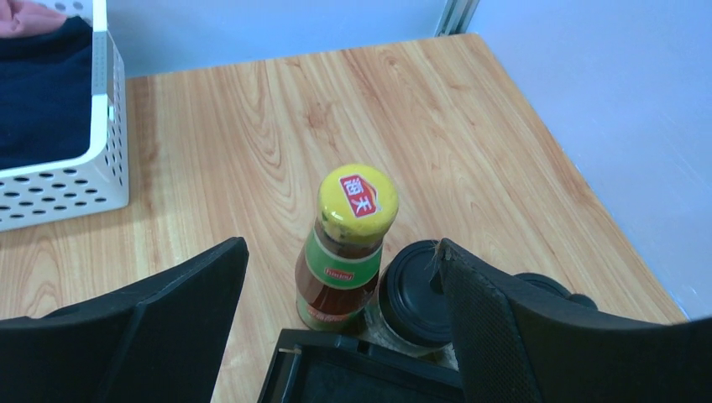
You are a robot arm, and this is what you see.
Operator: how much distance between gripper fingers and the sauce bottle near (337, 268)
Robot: approx. 1.1 inches
